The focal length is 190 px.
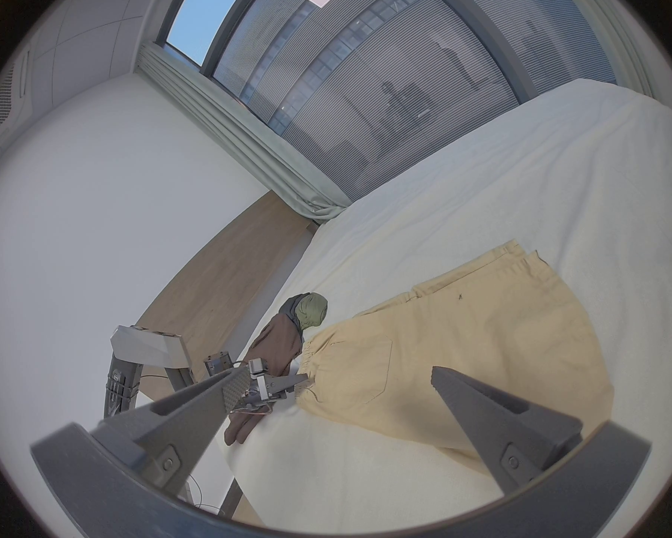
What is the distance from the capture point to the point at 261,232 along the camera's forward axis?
1184 millimetres

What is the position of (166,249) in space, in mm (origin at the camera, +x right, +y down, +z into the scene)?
(-894, -108, 824)

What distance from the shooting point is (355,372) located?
28.1 cm

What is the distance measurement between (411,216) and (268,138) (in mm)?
1104

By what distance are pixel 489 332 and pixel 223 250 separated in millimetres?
1168

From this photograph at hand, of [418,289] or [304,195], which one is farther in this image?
[304,195]

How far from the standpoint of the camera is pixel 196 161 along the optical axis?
1066 millimetres

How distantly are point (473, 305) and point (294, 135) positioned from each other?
1457 millimetres

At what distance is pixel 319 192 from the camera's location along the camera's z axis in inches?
50.56

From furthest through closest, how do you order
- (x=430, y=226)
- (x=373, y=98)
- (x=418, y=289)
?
(x=373, y=98) > (x=430, y=226) > (x=418, y=289)

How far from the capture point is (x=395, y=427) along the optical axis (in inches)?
7.16

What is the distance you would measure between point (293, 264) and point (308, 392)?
996 mm

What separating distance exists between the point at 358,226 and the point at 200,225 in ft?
2.96

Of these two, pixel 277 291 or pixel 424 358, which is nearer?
pixel 424 358

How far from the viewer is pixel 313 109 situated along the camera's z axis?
1034 mm

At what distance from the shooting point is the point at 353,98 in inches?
36.72

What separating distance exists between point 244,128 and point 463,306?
1.50 meters

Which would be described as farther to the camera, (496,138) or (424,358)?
(496,138)

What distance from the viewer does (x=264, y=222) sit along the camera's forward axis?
122.6 centimetres

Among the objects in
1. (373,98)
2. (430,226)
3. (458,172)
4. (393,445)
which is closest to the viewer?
(393,445)

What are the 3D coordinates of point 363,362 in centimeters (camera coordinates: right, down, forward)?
(4.4, 15.0, 29.0)

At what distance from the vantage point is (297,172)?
1.21 m

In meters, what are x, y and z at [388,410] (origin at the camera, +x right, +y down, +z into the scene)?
(0.065, 0.177, 0.204)
